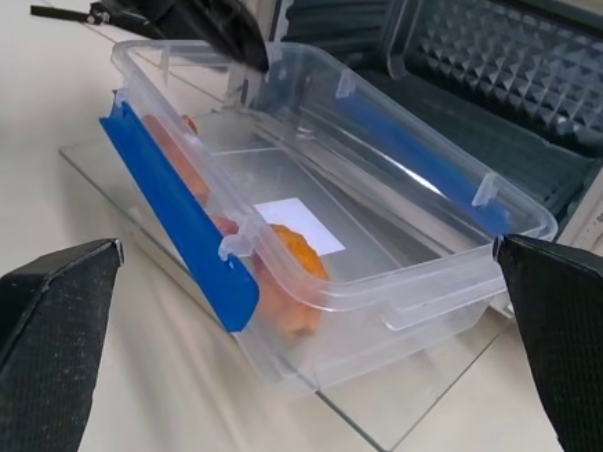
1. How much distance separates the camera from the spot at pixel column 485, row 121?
Close to 0.421 meters.
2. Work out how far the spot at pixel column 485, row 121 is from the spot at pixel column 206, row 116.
I'd say 0.214 meters.
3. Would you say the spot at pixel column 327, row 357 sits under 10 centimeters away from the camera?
No
